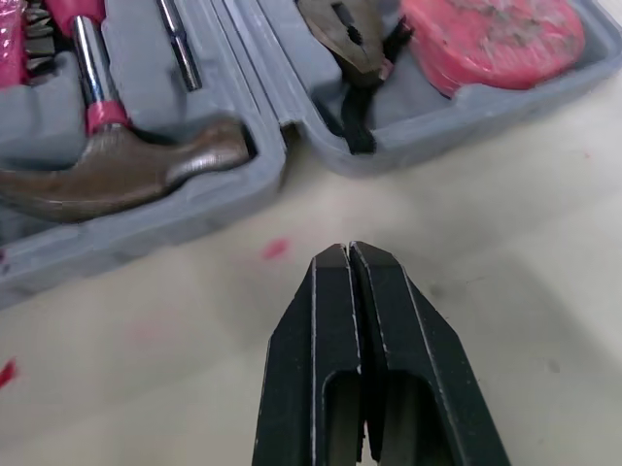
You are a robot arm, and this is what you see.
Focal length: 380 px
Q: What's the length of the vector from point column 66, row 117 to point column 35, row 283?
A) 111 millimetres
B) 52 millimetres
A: B)
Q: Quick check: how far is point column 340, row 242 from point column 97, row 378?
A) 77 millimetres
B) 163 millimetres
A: A)
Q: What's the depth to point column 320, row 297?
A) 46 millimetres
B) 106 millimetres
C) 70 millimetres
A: C)
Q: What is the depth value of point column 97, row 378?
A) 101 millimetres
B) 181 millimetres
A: A)
